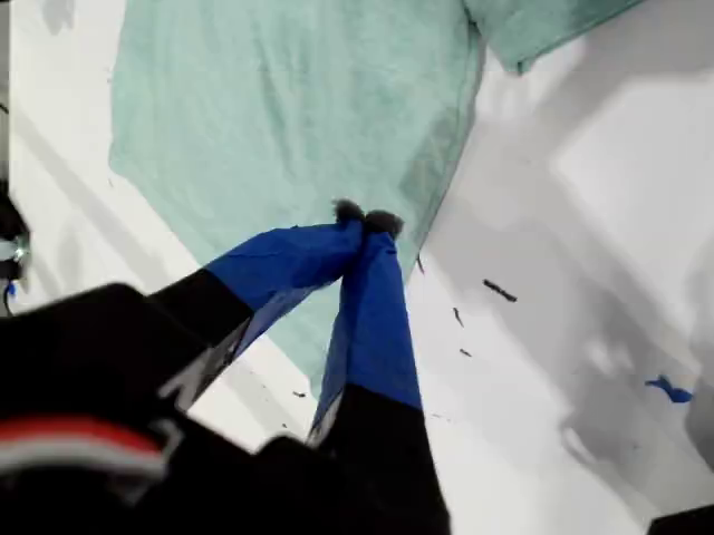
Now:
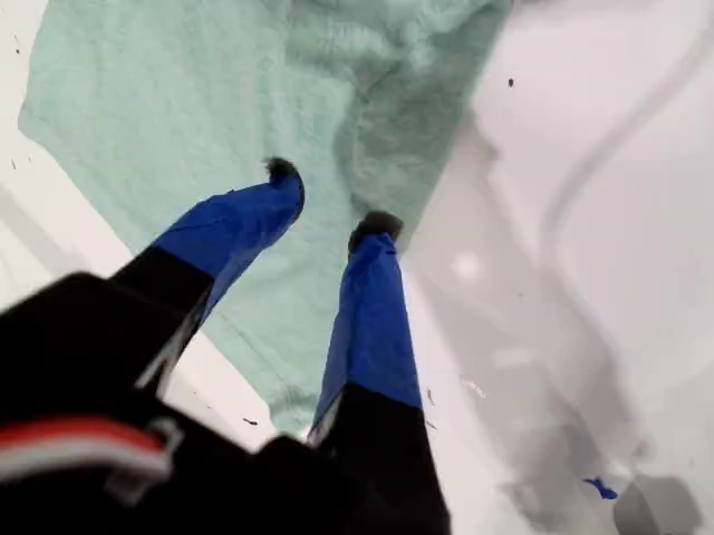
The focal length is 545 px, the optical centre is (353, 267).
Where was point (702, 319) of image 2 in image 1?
out of view
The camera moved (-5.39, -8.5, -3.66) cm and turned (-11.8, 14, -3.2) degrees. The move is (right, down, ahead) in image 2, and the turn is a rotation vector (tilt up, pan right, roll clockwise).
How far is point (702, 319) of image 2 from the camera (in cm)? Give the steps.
Same point in image 1: out of view, so can't triangulate
Estimated depth ≈ 20.2 cm
